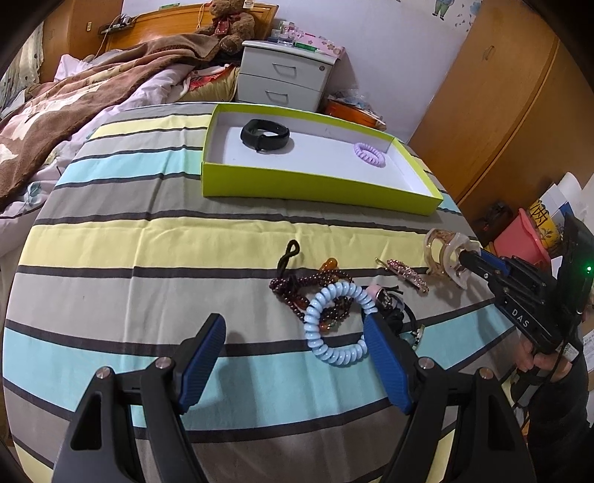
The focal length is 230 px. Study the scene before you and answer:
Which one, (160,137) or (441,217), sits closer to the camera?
(160,137)

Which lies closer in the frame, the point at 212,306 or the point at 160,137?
the point at 212,306

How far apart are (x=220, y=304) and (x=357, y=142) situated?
310 millimetres

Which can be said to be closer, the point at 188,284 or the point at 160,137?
the point at 188,284

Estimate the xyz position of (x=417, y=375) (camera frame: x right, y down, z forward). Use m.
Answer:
(0.047, 0.045, 0.068)

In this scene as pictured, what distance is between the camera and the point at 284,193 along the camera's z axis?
194 mm

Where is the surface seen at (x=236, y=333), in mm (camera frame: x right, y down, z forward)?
(-34, 46, 129)

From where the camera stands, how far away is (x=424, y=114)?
3.492 feet

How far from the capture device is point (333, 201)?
214 mm

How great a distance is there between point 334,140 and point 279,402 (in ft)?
1.057

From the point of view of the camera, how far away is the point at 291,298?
5.81 inches

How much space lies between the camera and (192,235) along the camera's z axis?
15.7cm

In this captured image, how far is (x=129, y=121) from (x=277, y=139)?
0.237 m

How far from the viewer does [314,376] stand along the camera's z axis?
125 millimetres

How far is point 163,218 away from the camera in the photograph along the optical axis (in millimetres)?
157

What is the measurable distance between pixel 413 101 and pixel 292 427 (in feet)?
5.190

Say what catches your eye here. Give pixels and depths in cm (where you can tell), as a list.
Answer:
- white nightstand [286,78]: 75.7 cm
- dark bead bracelet [307,282]
- purple coil tie [369,154]
- brown blanket [56,123]
- pink rhinestone clip [407,273]: 18.2 cm
- wooden wardrobe [501,93]

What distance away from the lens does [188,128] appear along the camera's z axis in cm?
23.7
